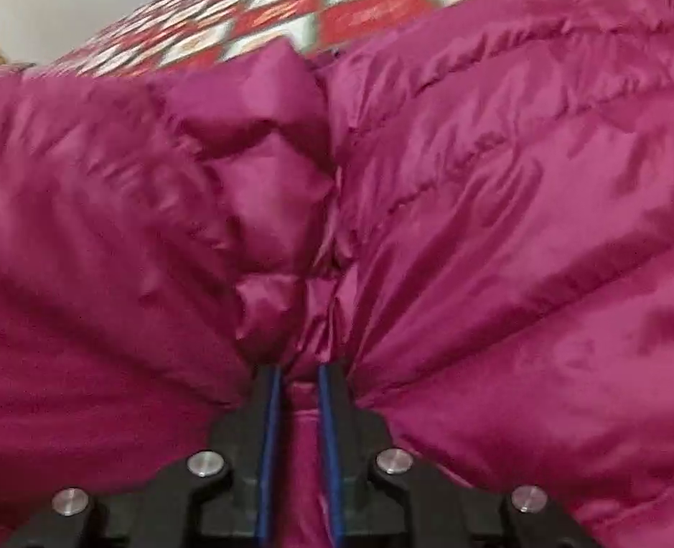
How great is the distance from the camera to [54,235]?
0.10 m

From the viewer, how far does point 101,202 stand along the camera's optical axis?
0.11 m

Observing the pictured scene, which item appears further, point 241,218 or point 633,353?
point 241,218

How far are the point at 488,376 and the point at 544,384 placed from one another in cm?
1.4

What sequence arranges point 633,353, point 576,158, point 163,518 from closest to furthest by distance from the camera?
point 163,518 → point 633,353 → point 576,158

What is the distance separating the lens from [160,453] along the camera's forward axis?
9.5cm

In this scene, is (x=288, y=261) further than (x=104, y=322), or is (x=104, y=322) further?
(x=288, y=261)

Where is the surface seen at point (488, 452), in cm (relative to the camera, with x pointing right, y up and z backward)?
(3.6, -4.1, -9.3)

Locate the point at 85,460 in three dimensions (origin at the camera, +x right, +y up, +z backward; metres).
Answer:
(-0.058, -0.045, -0.084)

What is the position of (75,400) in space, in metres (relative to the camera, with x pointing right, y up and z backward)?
(-0.063, -0.031, -0.090)

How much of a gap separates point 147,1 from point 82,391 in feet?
7.53

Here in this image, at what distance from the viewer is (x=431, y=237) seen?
0.12 meters

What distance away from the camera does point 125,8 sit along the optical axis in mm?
1713

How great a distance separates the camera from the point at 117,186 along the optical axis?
11.1 centimetres

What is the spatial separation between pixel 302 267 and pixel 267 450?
0.190 feet

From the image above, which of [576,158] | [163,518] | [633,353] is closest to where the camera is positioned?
[163,518]

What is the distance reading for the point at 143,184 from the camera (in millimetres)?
114

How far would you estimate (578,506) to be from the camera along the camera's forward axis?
82mm

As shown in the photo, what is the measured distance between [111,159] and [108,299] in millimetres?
43

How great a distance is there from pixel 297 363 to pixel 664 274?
107mm

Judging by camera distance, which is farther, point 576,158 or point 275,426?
point 576,158

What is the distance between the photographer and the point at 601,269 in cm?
10.3
